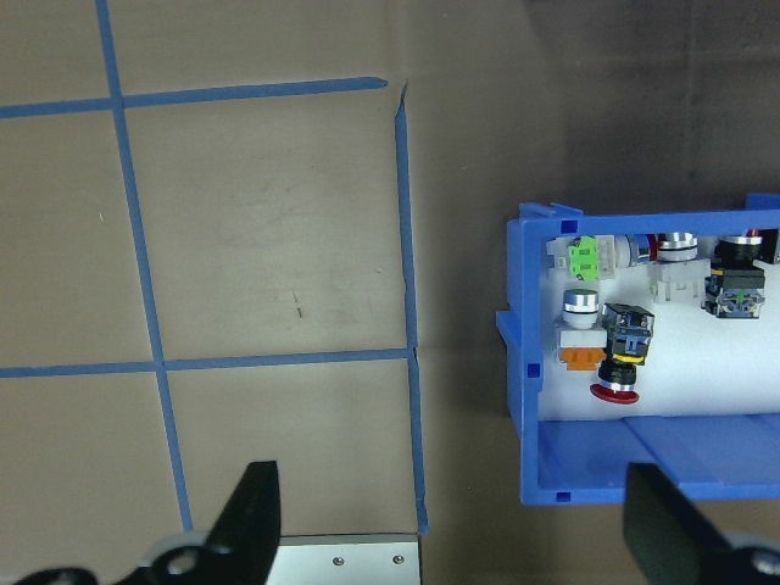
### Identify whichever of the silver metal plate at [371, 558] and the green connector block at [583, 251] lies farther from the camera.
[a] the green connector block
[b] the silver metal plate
[b] the silver metal plate

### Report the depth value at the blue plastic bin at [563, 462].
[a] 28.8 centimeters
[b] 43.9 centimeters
[b] 43.9 centimeters

